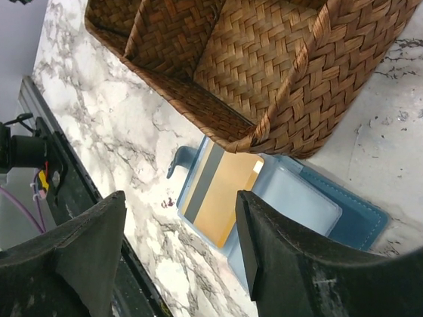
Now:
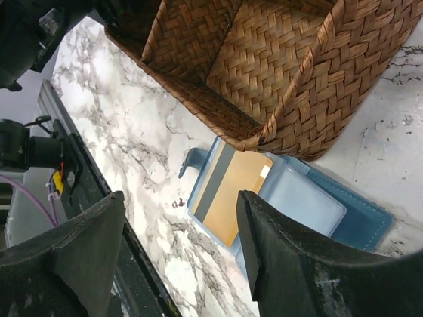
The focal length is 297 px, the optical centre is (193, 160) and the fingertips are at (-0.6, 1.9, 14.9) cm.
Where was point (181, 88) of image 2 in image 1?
[167, 85]
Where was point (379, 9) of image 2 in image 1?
[376, 0]
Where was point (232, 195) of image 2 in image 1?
[223, 195]
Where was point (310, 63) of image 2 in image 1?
[304, 60]
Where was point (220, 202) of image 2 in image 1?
[210, 202]
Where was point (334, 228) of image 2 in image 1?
[331, 228]
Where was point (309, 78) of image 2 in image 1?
[303, 75]
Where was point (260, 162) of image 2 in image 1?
[251, 161]
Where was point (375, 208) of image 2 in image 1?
[371, 207]
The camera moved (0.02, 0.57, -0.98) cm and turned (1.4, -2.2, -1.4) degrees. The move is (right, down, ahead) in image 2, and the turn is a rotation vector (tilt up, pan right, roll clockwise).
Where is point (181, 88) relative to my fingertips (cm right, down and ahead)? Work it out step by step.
Match in image 1: (167, 85)
Lens distortion: small
With the camera's turn undone = (167, 85) rotated by (-1.4, 2.2, 1.4) degrees = (180, 92)
Shift in y = 92 - 88 = 4 px, too small to triangulate
Estimated depth ≈ 23.9 cm
Right of the camera = (x - centre x) × depth / focal length = (181 - 193) × 23.9 / 297 = -1.0 cm
Down from the camera = (y - centre y) × depth / focal length = (88 - 160) × 23.9 / 297 = -5.8 cm
Offset = (right, down, depth) - fingertips = (-1.0, -5.8, 23.9) - (-0.6, 1.9, 14.9) = (-0.4, -7.7, 9.0) cm
Would closing now pinch that exact spot? no
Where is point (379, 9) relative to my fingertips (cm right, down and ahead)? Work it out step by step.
Match in image 1: (376, 0)
Lens distortion: small
With the camera's turn undone = (376, 0) rotated by (-1.4, 2.2, 1.4) degrees = (394, 10)
Shift in x = 394 - 379 = 15 px
Pixels from centre = 394 - 193 = 201 px
Depth = (focal length × move right - pixels from centre × move ahead) / shift = (297 × 0.02 - 201 × (-0.98)) / 15 = (5.94 - (-196.98)) / 15 = 202.92 / 15 = 13.5 cm
Right of the camera ≈ 8.6 cm
Down from the camera ≈ -7.0 cm
Offset = (right, down, depth) - fingertips = (8.6, -7.0, 13.5) - (-0.6, 1.9, 14.9) = (9.2, -8.9, -1.4) cm
Would closing now pinch that exact spot? no
